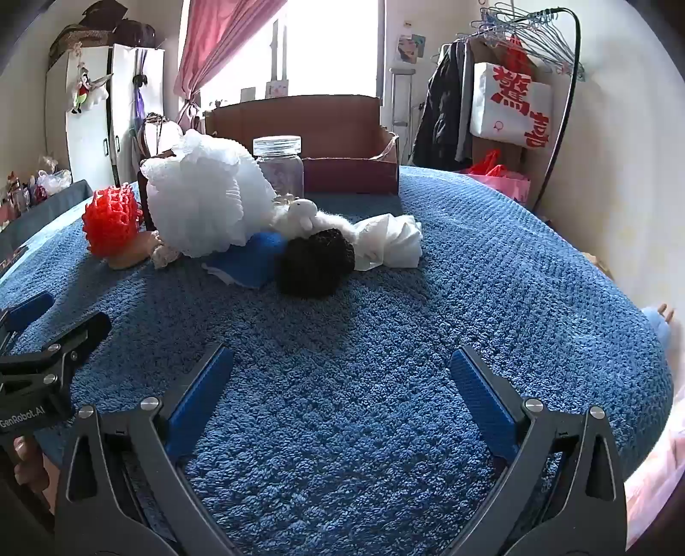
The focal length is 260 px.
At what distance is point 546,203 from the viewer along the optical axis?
0.83 meters

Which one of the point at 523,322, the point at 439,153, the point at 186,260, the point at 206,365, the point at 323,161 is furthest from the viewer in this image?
the point at 439,153

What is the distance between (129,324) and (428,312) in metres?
0.17

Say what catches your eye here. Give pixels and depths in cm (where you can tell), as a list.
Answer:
- clothes rack (576, 50)
- black knit ball (315, 263): 13.4 cm
- lidded glass jar (278, 167)
- white cloth (392, 242): 16.2 cm
- open cardboard box (343, 171): 28.5 cm
- blue cloth (253, 261): 15.8 cm

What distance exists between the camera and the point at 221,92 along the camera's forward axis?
167.8 centimetres

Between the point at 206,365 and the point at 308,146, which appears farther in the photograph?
the point at 308,146

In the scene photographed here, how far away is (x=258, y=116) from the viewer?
1.523ft

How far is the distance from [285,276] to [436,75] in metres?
1.26

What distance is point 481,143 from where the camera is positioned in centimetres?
90.3

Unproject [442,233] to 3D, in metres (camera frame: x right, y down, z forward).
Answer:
(0.090, -0.035, 0.218)

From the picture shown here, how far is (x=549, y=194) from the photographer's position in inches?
31.57

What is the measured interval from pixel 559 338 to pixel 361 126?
50.3 cm

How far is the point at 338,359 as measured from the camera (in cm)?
10.9

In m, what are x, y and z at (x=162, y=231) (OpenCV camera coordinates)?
(-0.112, -0.026, 0.137)

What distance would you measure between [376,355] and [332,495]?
0.06 metres

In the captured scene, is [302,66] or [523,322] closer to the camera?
[523,322]

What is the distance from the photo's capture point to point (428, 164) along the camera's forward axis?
1083 millimetres

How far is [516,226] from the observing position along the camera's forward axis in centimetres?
25.0
